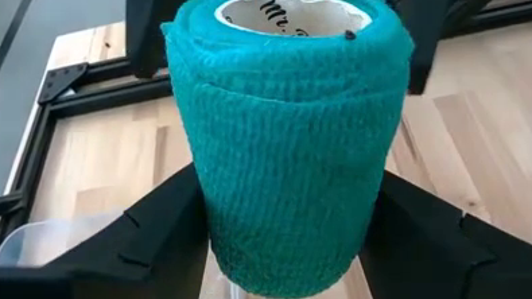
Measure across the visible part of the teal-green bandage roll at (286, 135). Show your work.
True span ≈ 3.8 cm
Endpoints: (193, 158), (402, 107)
Apparent span = √((402 − 193)² + (158 − 107)²) = 215 px
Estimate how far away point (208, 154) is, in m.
0.077
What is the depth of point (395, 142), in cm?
43.3
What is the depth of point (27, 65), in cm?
212.2
